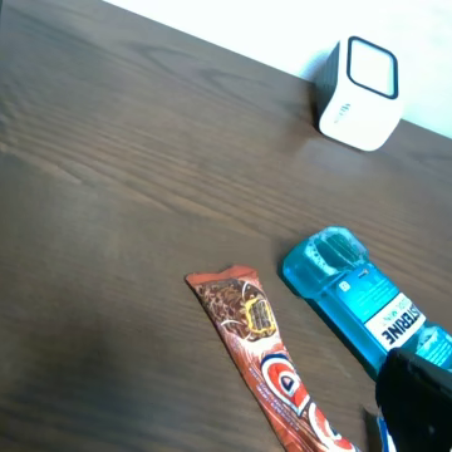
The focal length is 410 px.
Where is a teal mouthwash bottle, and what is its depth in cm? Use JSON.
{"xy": [358, 300], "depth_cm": 28.4}
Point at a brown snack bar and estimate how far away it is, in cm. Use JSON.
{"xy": [230, 293], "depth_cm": 26.7}
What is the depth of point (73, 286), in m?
0.251
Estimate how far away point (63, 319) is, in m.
0.236
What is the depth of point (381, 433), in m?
0.259
